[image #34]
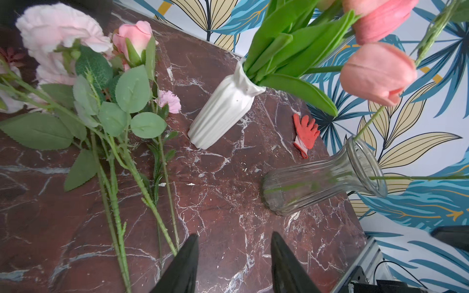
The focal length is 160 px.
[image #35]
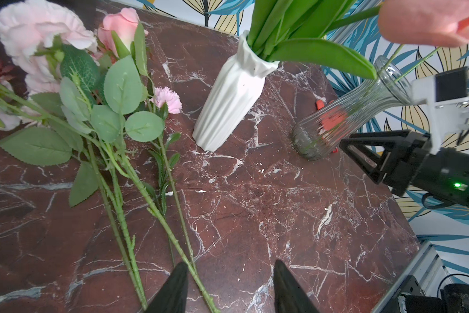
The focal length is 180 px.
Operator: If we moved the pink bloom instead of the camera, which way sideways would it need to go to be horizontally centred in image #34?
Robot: Left.
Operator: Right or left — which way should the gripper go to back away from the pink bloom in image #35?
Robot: Right.
